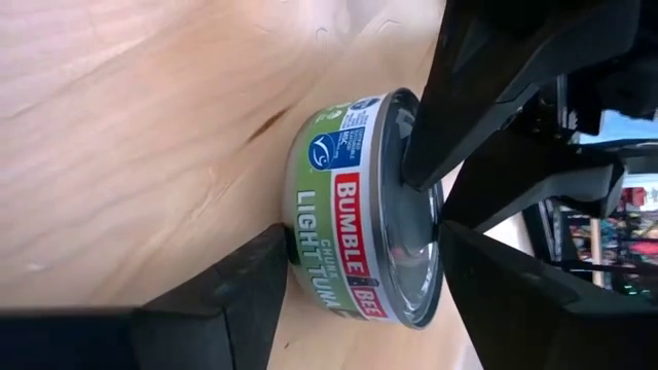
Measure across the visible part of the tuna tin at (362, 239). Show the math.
True size ~ 7.1 cm
Opposite edges: (361, 319), (364, 99)
Size in the image = sqrt((364 - 361)**2 + (319 - 99)**2) = 220 px
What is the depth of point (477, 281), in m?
0.08
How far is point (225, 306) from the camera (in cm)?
6.0
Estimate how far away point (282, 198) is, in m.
0.11
